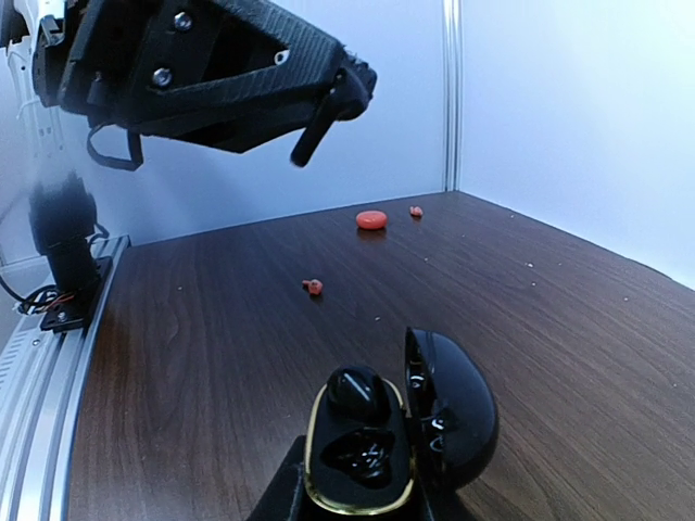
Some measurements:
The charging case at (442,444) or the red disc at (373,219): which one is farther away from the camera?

red disc

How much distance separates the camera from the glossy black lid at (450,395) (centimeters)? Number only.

7

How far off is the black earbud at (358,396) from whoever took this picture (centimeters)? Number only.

8

